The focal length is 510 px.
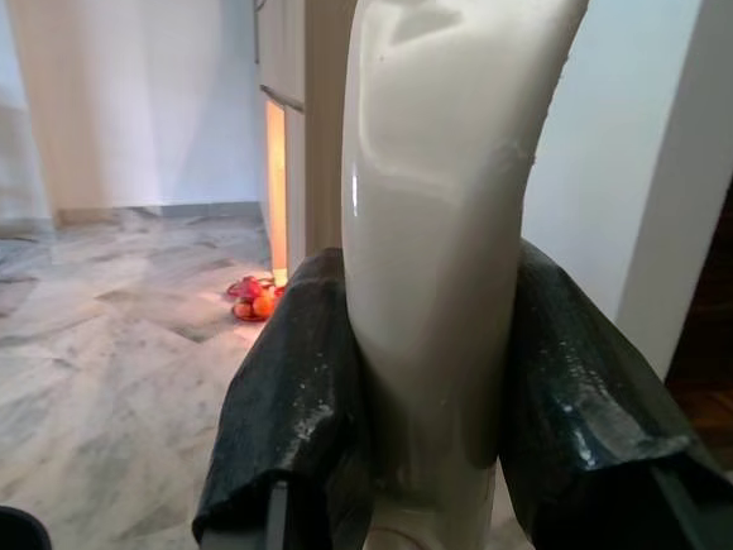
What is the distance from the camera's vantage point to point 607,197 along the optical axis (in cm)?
83.4

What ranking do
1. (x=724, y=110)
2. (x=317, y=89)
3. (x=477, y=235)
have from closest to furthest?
(x=477, y=235)
(x=724, y=110)
(x=317, y=89)

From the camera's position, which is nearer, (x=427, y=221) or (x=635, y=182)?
(x=427, y=221)

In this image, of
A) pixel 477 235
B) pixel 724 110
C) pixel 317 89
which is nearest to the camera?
pixel 477 235

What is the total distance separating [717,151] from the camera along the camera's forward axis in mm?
760

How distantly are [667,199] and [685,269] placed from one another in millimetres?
132

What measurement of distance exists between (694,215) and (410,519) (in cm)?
88.2

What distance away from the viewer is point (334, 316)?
0.204ft

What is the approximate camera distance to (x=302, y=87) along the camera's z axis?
3.287ft

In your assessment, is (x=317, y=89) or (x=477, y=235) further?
(x=317, y=89)

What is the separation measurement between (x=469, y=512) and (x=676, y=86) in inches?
32.73

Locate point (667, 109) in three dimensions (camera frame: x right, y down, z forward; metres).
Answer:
(0.434, -0.238, 0.737)

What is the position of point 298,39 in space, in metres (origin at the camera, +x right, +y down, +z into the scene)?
(-0.132, -0.467, 1.004)

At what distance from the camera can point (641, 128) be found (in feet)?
2.54

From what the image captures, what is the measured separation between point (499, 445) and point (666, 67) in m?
0.85

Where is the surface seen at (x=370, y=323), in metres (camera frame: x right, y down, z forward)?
(0.001, 0.006, 0.060)

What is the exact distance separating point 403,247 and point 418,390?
0.02 meters

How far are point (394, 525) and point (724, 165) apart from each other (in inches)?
35.52

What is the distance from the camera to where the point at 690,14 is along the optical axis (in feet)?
2.30

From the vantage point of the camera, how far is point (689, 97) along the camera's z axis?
28.33 inches

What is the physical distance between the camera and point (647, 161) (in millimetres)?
768

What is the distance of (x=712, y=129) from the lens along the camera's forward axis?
0.75 meters
